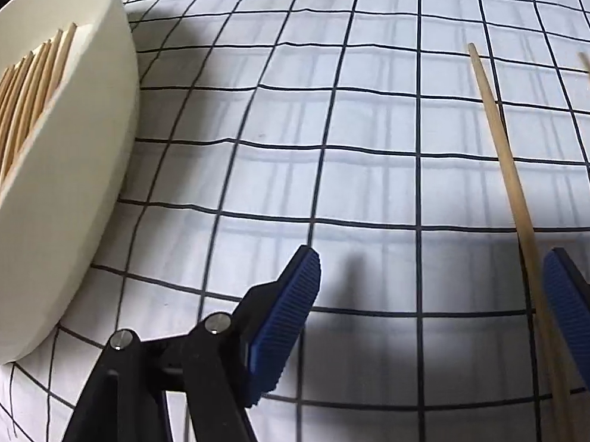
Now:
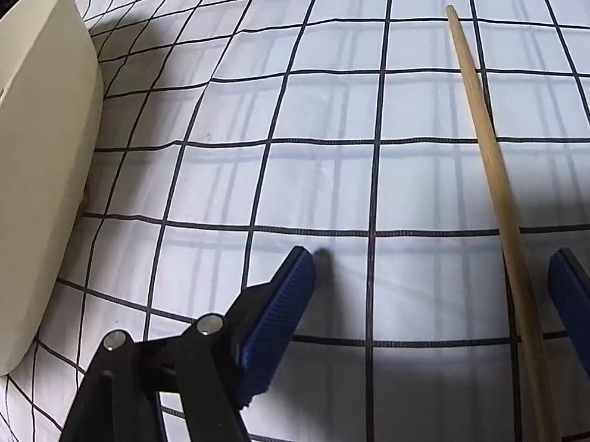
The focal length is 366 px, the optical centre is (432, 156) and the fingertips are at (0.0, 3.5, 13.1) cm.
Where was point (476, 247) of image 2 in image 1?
[499, 241]
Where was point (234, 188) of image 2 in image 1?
[292, 186]
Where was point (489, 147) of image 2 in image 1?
[508, 164]
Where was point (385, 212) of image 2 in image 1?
[427, 211]
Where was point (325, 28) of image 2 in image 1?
[364, 51]
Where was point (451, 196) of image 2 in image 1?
[479, 201]
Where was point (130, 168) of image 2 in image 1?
[175, 160]
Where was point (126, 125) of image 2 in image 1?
[167, 118]
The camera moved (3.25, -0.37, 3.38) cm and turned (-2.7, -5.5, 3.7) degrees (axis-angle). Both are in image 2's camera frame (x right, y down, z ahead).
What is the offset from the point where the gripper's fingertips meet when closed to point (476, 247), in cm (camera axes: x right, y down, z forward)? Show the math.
In image 1: (499, 241)
Lens distortion: small
Corrected for the turn = (499, 241) rotated by (2.7, 5.5, -3.7) degrees = (540, 219)
Parallax in x = 540 − 476 = 64 px
Pixels from centre = 540 − 432 = 108 px
Depth = (focal length × move right − pixels from centre × move ahead) / parallax = (366 × 3.25 − 108 × 3.38) / 64 = (1189.5 − 365.04) / 64 = 824.46 / 64 = 12.9 cm
Right of the camera = (x − centre x) × depth / focal length = (476 − 432) × 12.9 / 366 = 1.6 cm
Down from the camera = (y − centre y) × depth / focal length = (247 − 156) × 12.9 / 366 = 3.2 cm
Offset = (right, down, depth) − fingertips = (1.6, 3.2, 12.9) − (0.0, 3.5, 13.1) = (1.6, -0.3, -0.2) cm
Is that point where the fingertips would close? yes
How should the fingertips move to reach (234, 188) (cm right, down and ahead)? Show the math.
In image 1: (292, 186)
Lens distortion: too large to triangulate
Estimated depth ≈ 13.5 cm
Right of the camera ≈ -8.2 cm
Down from the camera ≈ 1.3 cm
Offset = (right, down, depth) − fingertips = (-8.2, 1.3, 13.5) − (0.0, 3.5, 13.1) = (-8.2, -2.2, 0.4) cm
Is that point where the fingertips would close? no
